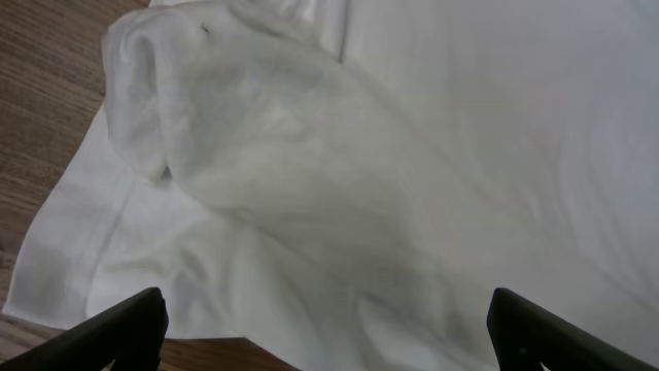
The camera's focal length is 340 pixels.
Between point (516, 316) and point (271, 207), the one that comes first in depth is point (516, 316).
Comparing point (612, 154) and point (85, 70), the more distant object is point (612, 154).
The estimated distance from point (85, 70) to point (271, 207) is 9.4 centimeters.
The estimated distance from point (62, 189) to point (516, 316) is 16.5 centimeters.
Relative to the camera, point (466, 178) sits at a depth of 18.5 centimeters.
